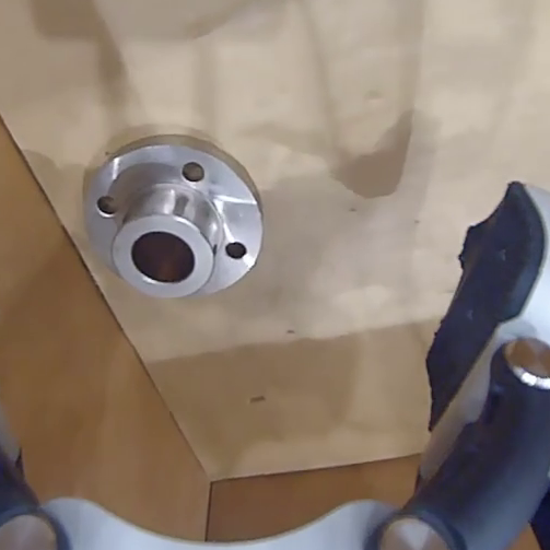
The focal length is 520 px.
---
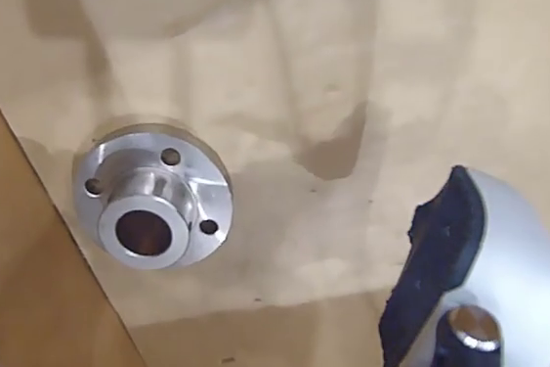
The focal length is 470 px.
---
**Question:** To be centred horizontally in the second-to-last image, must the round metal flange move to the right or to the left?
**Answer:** Right.

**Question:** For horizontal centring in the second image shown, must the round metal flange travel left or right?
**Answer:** Right.

